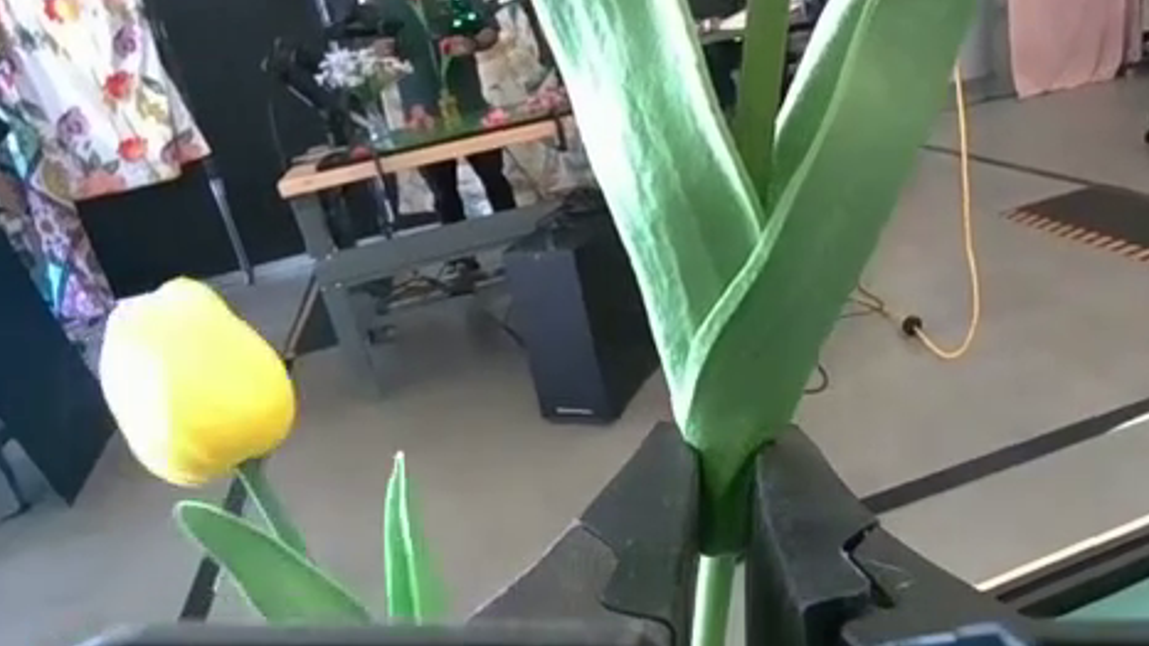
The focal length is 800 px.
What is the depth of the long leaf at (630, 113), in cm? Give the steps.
Real size ≈ 1.7 cm
Endpoints: (582, 131), (709, 85)
Apparent size = √((709 - 582)² + (131 - 85)²) = 135 px
Distance = focal length · real size / apparent size = 800 · 1.7 / 135 = 10.1 cm
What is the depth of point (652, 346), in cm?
268.2
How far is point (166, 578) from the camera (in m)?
2.10
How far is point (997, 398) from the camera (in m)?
2.19
